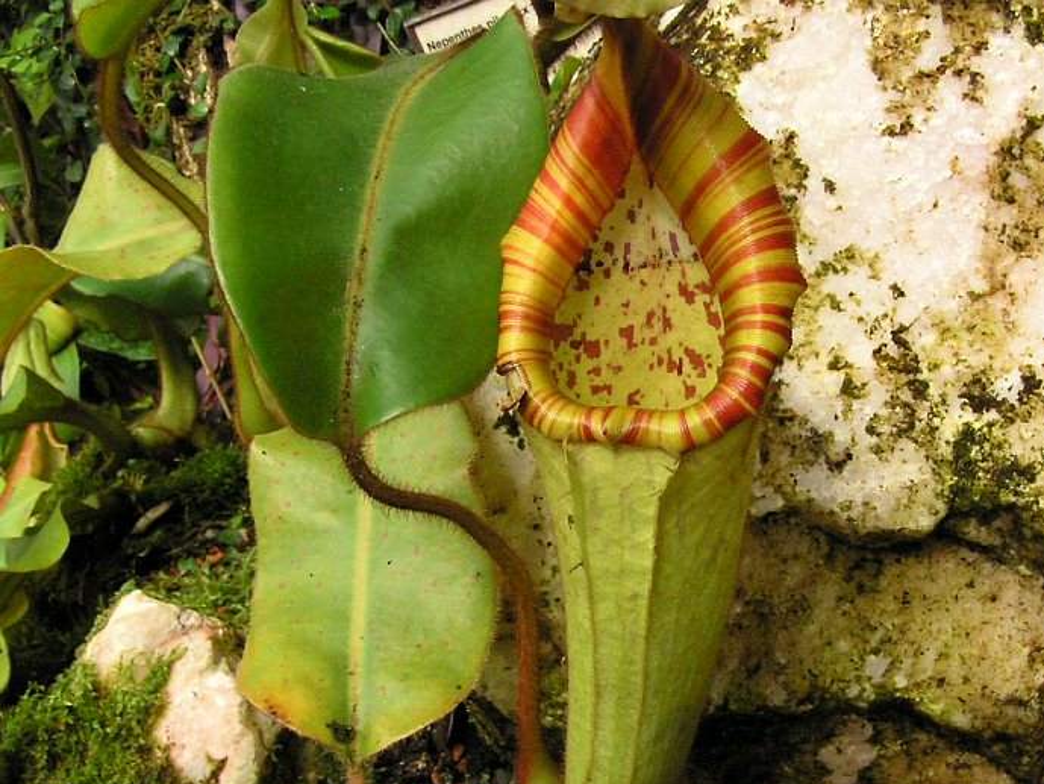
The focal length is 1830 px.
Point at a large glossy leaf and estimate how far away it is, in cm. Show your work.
Pixel: (371, 225)
Edge pixels: (296, 428), (511, 15)
Apparent size = √((511 - 296)² + (428 - 15)²) = 466 px
True size ≈ 18.2 cm
Distance from the camera = focal length × true size / apparent size = 1830 × 18.2 / 466 = 71.5 cm
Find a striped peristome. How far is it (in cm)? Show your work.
Pixel: (703, 205)
Edge pixels: (643, 445), (655, 32)
Apparent size = √((655 - 643)² + (445 - 32)²) = 413 px
True size ≈ 15.9 cm
Distance from the camera = focal length × true size / apparent size = 1830 × 15.9 / 413 = 70.5 cm
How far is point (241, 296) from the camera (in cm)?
67.9
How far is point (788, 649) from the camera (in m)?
0.848
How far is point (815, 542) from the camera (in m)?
0.843
